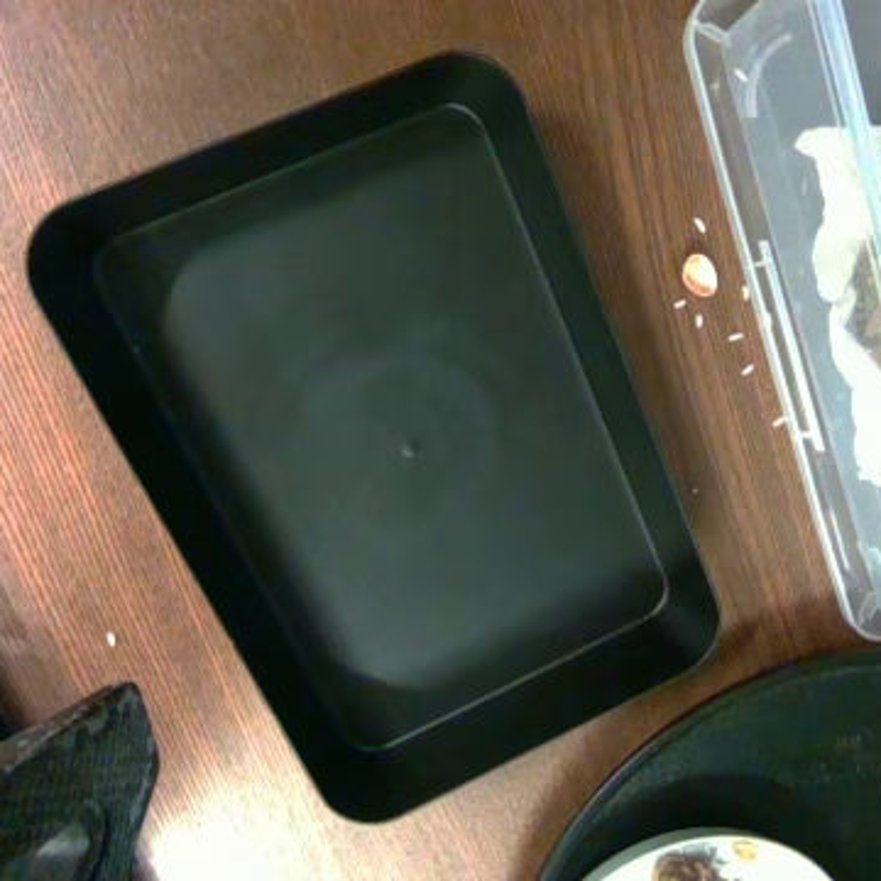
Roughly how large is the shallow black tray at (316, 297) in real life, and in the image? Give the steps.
Actual size ≈ 28.3 cm
Opposite edges: (253, 132), (503, 760)
Size in pixels = √((503 − 253)² + (760 − 132)²) = 676 px
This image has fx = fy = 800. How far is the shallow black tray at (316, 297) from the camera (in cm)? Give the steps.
Distance from the camera = focal length × actual size ÷ size in pixels = 800 × 28.3 ÷ 676 = 33.5 cm
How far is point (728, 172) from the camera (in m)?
0.355
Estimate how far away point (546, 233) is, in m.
0.337
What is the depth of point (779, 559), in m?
0.398
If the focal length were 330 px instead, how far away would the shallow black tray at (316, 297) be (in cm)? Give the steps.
Distance from the camera = focal length × actual size ÷ size in pixels = 330 × 28.3 ÷ 676 = 13.8 cm
